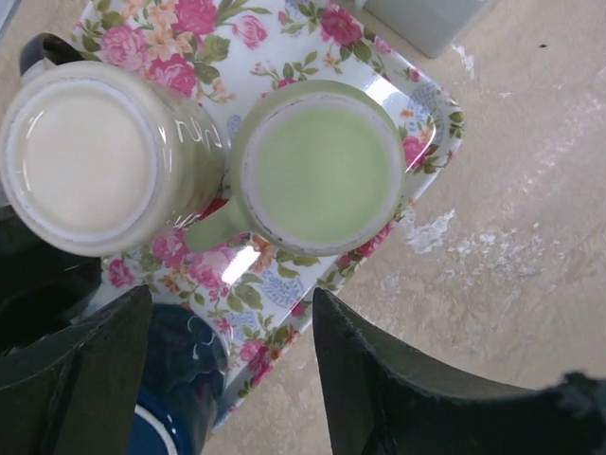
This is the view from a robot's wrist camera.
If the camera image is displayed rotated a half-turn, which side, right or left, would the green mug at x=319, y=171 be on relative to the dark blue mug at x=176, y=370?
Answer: left
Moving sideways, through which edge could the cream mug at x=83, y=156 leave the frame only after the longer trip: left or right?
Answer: right
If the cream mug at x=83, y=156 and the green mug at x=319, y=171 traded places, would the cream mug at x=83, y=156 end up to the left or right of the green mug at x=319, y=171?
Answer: right
